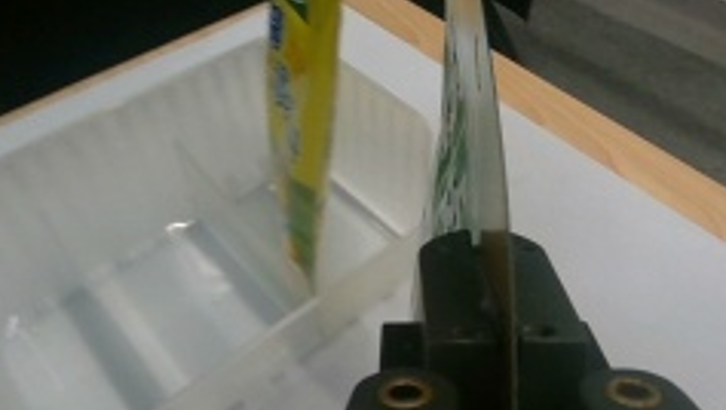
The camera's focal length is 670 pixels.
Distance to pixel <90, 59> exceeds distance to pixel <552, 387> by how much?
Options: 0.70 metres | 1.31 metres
1.31 metres
